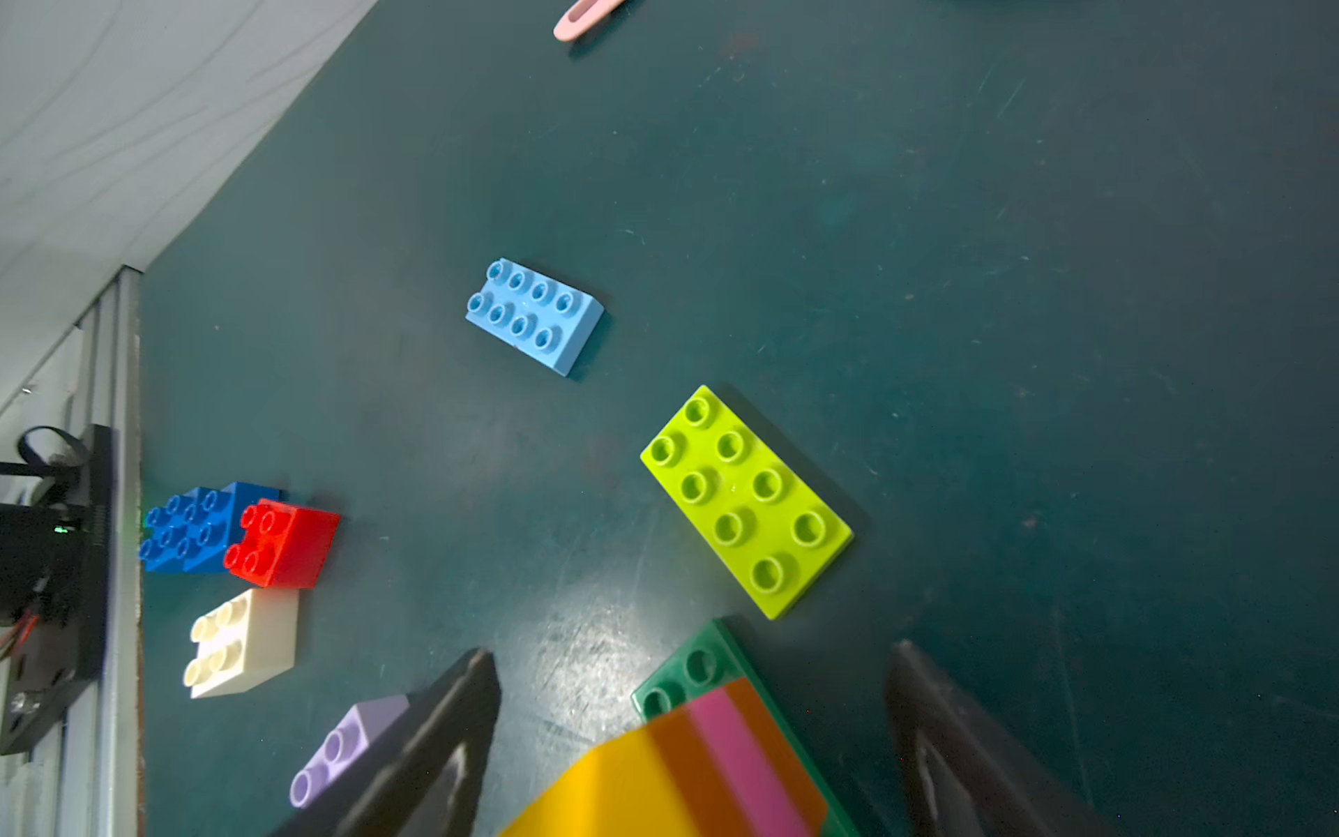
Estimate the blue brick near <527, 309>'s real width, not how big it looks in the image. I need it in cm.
3.1 cm
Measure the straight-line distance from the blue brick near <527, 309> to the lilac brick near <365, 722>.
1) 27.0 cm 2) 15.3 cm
2
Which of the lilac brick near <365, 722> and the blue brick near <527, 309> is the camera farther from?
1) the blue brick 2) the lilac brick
1
